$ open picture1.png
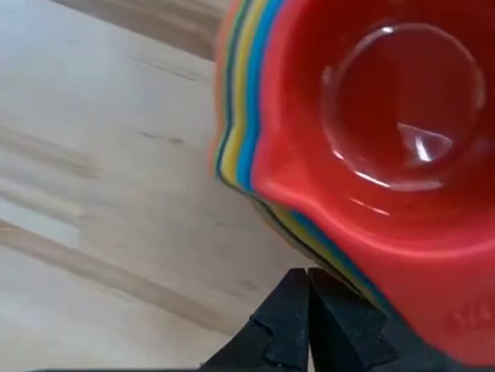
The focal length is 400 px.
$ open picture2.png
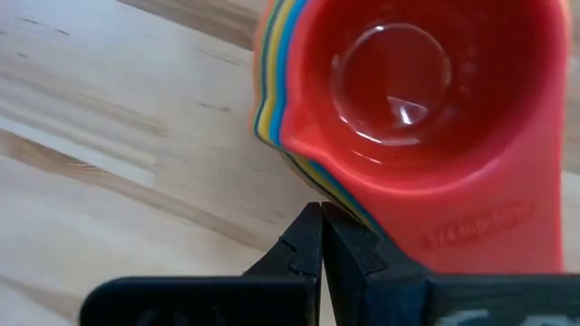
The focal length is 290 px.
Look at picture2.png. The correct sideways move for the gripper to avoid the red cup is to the left.
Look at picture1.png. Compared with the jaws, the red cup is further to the right in the image.
